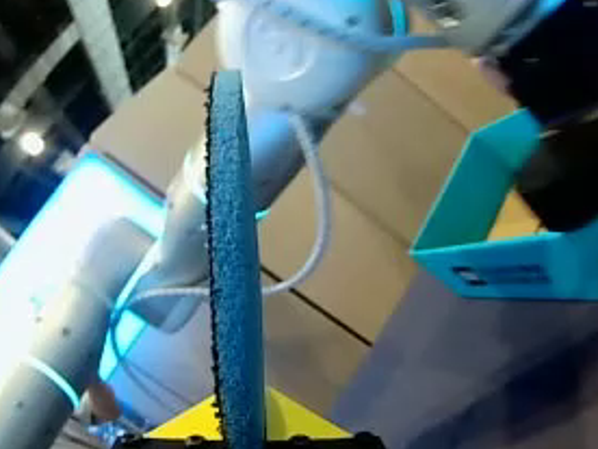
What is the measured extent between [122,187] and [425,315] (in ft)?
4.61

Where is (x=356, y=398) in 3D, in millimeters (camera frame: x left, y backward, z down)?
(-127, -911, 364)

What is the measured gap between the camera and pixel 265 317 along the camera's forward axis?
2035mm

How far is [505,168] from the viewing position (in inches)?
35.05

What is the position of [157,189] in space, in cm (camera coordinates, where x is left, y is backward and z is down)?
(62.7, -195.5, -15.5)

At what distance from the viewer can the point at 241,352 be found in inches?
3.41

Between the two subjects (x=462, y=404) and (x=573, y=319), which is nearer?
(x=573, y=319)

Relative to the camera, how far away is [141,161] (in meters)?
1.97

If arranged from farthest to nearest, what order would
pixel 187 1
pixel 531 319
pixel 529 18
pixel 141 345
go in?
pixel 187 1
pixel 141 345
pixel 531 319
pixel 529 18

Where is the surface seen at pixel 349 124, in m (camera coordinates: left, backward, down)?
(-0.286, -2.465, -0.546)

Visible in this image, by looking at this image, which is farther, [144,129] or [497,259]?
[144,129]

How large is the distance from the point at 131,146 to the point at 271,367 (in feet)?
3.98

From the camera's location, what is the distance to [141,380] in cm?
204.0

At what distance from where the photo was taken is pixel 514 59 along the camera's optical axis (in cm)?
18.9

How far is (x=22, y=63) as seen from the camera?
4888 mm

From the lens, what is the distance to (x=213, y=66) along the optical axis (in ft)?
7.55

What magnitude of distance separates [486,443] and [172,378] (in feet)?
5.92

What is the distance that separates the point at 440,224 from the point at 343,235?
1461mm

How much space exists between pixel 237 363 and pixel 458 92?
280.8 cm

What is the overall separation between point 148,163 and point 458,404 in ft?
5.67

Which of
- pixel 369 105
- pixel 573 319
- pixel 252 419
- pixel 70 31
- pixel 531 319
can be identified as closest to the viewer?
pixel 252 419

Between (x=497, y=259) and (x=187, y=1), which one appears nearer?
(x=497, y=259)

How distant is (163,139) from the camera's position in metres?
2.06
